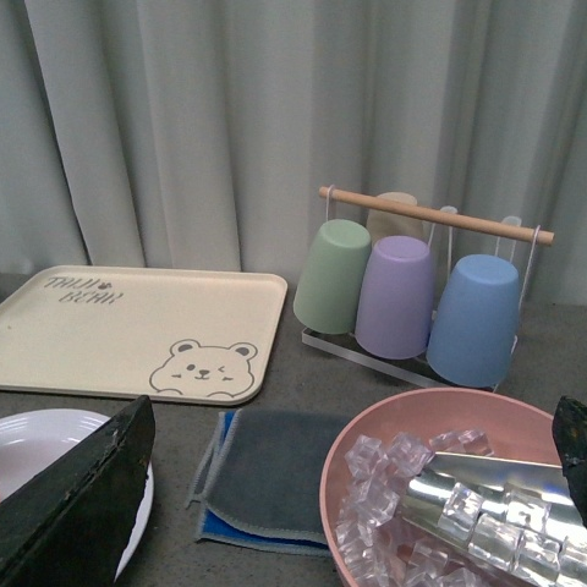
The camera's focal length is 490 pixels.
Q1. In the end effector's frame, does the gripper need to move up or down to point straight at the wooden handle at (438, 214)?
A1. down

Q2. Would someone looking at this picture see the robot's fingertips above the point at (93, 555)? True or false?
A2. true

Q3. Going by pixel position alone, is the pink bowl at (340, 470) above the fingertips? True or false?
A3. false

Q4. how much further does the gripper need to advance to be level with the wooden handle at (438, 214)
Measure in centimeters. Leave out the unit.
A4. 41.0

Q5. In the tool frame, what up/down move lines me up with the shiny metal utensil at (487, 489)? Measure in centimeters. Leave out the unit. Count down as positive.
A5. 19.3

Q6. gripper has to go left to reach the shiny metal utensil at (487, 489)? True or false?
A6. false

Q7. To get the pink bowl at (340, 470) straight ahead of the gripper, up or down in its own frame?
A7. down

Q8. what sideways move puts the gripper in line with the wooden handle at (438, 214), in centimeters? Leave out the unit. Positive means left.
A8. -13.1

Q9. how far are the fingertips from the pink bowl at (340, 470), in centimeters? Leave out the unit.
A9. 25.1

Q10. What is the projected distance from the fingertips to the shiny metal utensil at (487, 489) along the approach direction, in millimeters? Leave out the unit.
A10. 133

